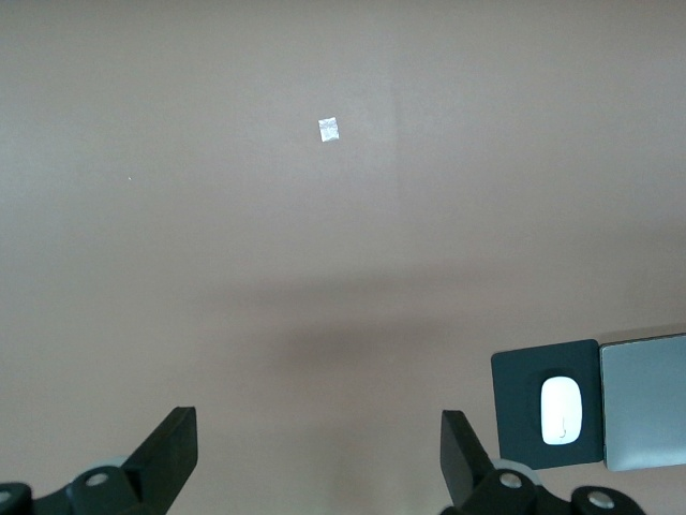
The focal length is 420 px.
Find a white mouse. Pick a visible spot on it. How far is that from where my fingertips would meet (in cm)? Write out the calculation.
Where the fingertips would meet: at (320, 419), depth: about 16.4 cm
White mouse: at (560, 409), depth: about 62.7 cm
Forward = object depth - fingertip depth = 62.7 - 16.4 = 46.3 cm
Right of the fingertips: about 33.5 cm
Down from the fingertips: about 16.1 cm
Distance = sqrt(forward^2 + right^2 + down^2) = sqrt(46.3^2 + 33.5^2 + 16.1^2) = 59.4 cm
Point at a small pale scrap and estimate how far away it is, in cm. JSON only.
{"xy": [329, 129], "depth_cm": 57.7}
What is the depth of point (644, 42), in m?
0.550
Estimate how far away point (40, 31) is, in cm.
56.2
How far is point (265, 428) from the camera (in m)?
0.658
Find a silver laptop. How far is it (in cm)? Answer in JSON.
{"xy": [643, 403], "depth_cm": 63.2}
